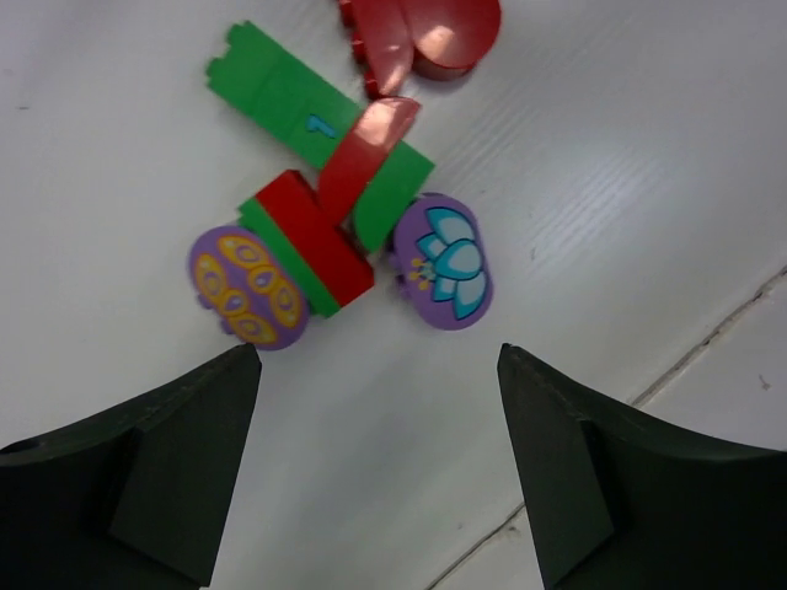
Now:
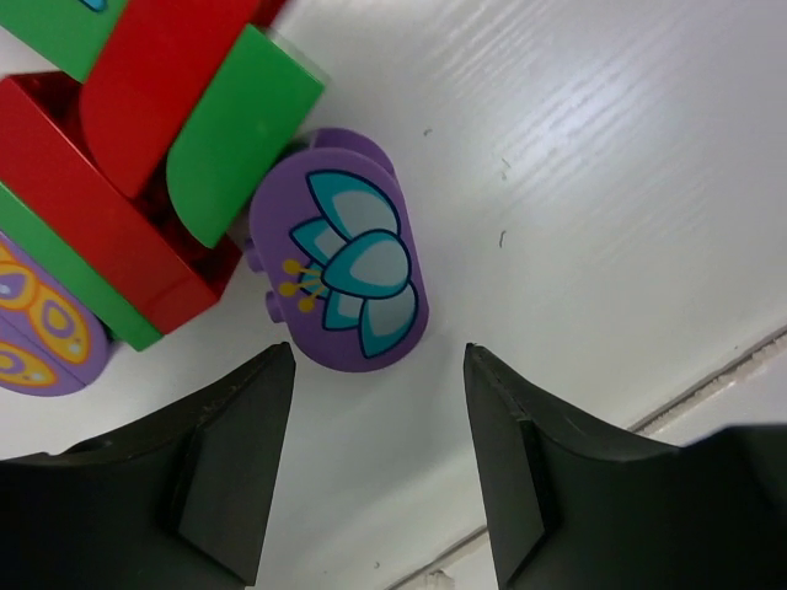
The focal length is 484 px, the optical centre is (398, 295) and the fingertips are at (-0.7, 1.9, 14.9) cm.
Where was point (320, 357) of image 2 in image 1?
[429, 319]
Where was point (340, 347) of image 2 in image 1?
[441, 312]
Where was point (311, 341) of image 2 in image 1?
[425, 308]
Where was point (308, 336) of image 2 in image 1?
[423, 305]
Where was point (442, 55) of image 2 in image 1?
[489, 150]
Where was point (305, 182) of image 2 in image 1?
[424, 214]
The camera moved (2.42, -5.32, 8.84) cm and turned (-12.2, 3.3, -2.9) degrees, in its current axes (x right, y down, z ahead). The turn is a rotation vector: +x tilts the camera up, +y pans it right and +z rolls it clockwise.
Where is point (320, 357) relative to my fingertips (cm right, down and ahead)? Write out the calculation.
Same point in image 1: (429, 319)
Lens distortion: small
Corrected for the turn = (429, 319) rotated by (12.2, -3.3, 2.9) degrees = (403, 216)
Shift in y = 216 - 357 = -141 px
Pixels from centre = 216 - 295 = -79 px
Depth = (focal length × move down - pixels from centre × move ahead) / shift = (484 × (-5.32) - (-79) × 8.84) / (-141) = (-2574.88 - (-698.36)) / (-141) = -1876.52 / (-141) = 13.3 cm
Right of the camera = (x - centre x) × depth / focal length = (320 - 398) × 13.3 / 484 = -2.1 cm
Down from the camera = (y - centre y) × depth / focal length = (357 - 295) × 13.3 / 484 = 1.7 cm
From the fingertips = (right, down, depth) - fingertips = (-2.1, 1.7, 13.3) - (-0.7, 1.9, 14.9) = (-1.4, -0.2, -1.6) cm
If I closed now, would that point be between the fingertips? maybe
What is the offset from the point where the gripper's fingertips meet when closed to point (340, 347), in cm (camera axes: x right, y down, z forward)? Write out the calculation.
Same point in image 1: (441, 312)
Lens distortion: small
Corrected for the turn = (441, 312) rotated by (12.2, -3.3, 2.9) degrees = (415, 210)
Shift in y = 210 - 347 = -137 px
Pixels from centre = 210 - 295 = -85 px
Depth = (focal length × move down - pixels from centre × move ahead) / shift = (484 × (-5.32) - (-85) × 8.84) / (-137) = (-2574.88 - (-751.4)) / (-137) = -1823.48 / (-137) = 13.3 cm
Right of the camera = (x - centre x) × depth / focal length = (340 - 398) × 13.3 / 484 = -1.6 cm
Down from the camera = (y - centre y) × depth / focal length = (347 - 295) × 13.3 / 484 = 1.4 cm
From the fingertips = (right, down, depth) - fingertips = (-1.6, 1.4, 13.3) - (-0.7, 1.9, 14.9) = (-0.9, -0.5, -1.6) cm
If I closed now, would that point be between the fingertips? maybe
